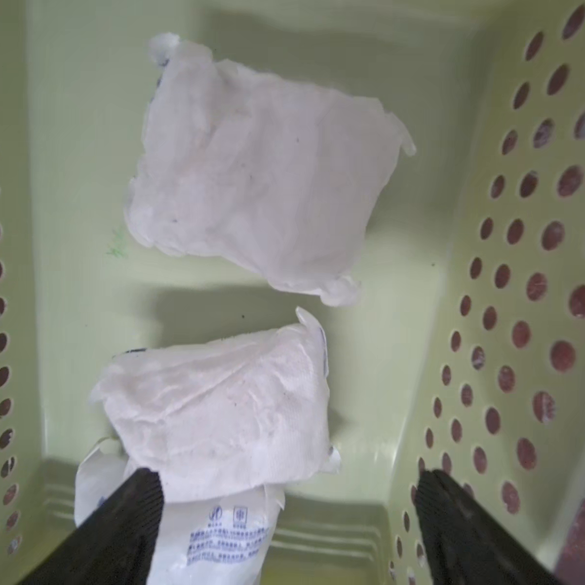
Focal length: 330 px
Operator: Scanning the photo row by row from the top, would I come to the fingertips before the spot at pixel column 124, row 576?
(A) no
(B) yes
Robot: B
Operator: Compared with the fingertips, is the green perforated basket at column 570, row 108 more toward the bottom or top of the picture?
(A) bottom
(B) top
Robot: B
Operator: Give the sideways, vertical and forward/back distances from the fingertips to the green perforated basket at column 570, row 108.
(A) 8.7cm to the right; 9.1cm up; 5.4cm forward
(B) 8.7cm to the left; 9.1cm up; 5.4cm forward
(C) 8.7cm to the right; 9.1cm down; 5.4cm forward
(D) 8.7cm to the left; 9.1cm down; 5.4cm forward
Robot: A
